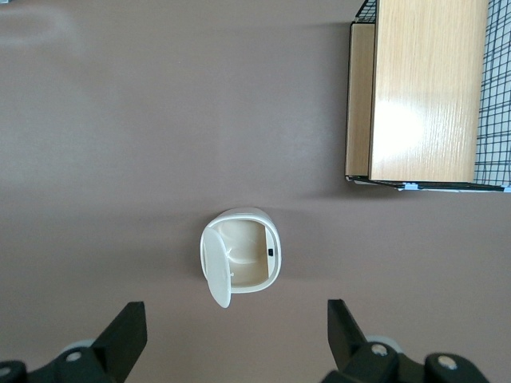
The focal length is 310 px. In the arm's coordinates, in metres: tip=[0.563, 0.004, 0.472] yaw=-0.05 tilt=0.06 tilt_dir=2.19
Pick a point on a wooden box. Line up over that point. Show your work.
Wooden box: at (419, 92)
Spot straight below the gripper: (264, 198)
Offset right in the image ≈ 0.240 m
Offset up in the image ≈ 0.173 m
Image right, in the arm's axes = (cos(yaw), sin(yaw)) = (cos(-0.05), sin(-0.05)) = (0.999, -0.050)
Image up, in the arm's axes = (-sin(yaw), cos(yaw)) = (0.050, 0.999)
Move = offset right × image right + offset up × image up = 0.240 × (0.999, -0.050) + 0.173 × (0.050, 0.999) = (0.248, 0.161) m
New position = tip + move = (0.563, 0.004) + (0.248, 0.161) = (0.811, 0.165) m
Length of the move = √(0.248² + 0.161²) = 0.296 m
Lined up already (within 0.02 m)? 0.296 ≥ 0.02, so no
